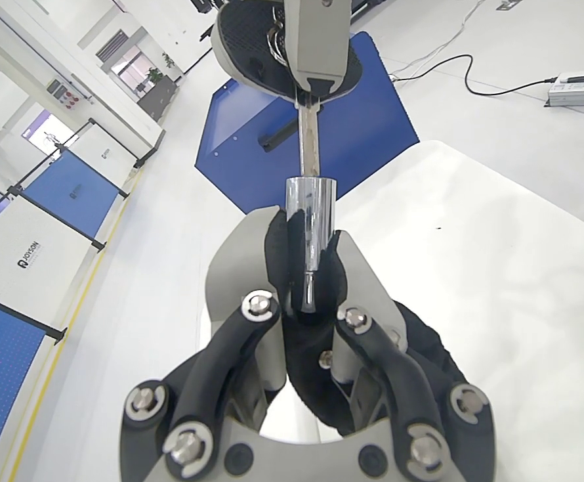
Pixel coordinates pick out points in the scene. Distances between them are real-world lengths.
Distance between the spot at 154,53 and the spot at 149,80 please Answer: 1.7 ft.
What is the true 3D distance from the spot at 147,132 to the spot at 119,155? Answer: 2.4 ft.
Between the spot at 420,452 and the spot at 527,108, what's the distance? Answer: 5.6 ft.
